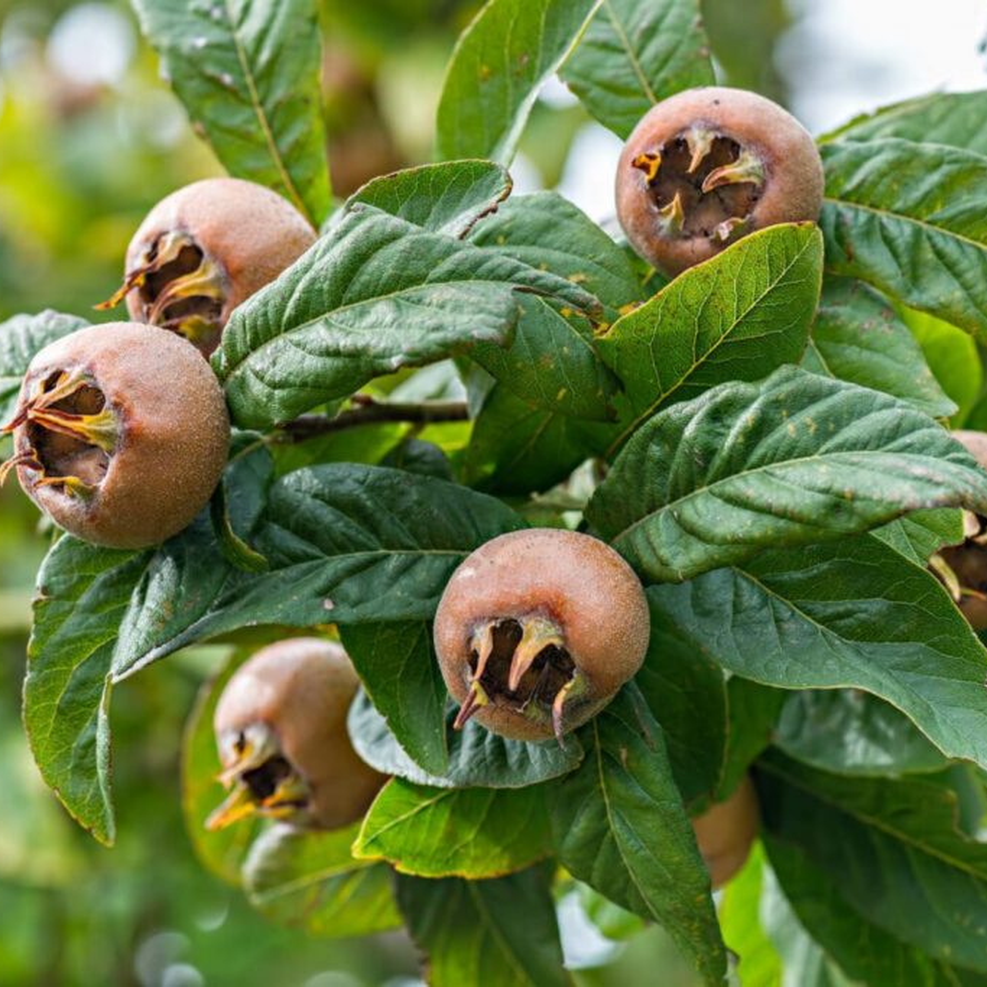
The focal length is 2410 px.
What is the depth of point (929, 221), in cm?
46.4
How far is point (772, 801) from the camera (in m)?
0.53
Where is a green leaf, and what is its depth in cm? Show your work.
Pixel: (776, 474)
Endpoints: (590, 503), (963, 447)
Span in pixels = sqrt((963 - 590)^2 + (503 - 447)^2) = 377 px
Actual span ≈ 6.3 cm
Distance = focal length * actual span / span in pixels = 2410 * 6.3 / 377 = 40.3 cm
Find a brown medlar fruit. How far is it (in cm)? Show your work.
Pixel: (120, 432)
Endpoints: (109, 322), (129, 548)
Span in pixels = sqrt((129 - 109)^2 + (548 - 322)^2) = 227 px
Actual span ≈ 3.9 cm
Distance = focal length * actual span / span in pixels = 2410 * 3.9 / 227 = 41.4 cm
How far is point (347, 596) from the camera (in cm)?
42.8
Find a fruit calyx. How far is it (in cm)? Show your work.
Pixel: (703, 182)
Endpoints: (633, 158), (756, 203)
Span in pixels = sqrt((756 - 633)^2 + (203 - 158)^2) = 131 px
Actual span ≈ 2.4 cm
Distance = focal length * actual span / span in pixels = 2410 * 2.4 / 131 = 44.2 cm
